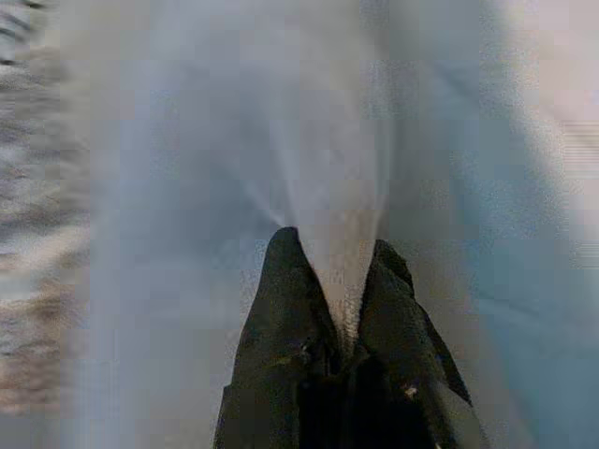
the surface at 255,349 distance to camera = 6 cm
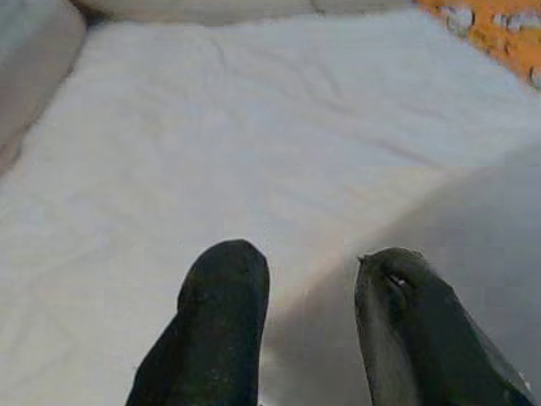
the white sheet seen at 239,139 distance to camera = 64 cm
